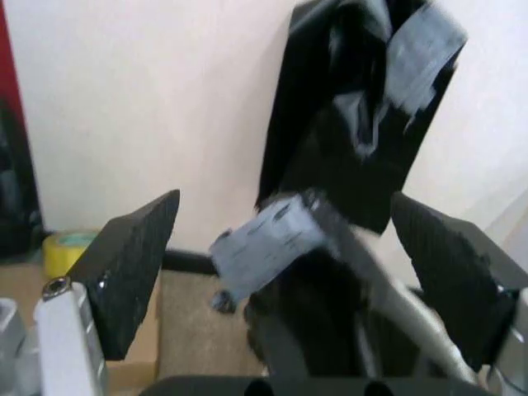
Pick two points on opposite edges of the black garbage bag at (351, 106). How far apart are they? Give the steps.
True span ≈ 28.4 cm
Endpoints: (277, 90), (429, 123)
Apparent span = sqrt((429 - 277)^2 + (123 - 90)^2) = 156 px
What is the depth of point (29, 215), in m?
0.584
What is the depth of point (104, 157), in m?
0.543
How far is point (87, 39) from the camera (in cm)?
45.4
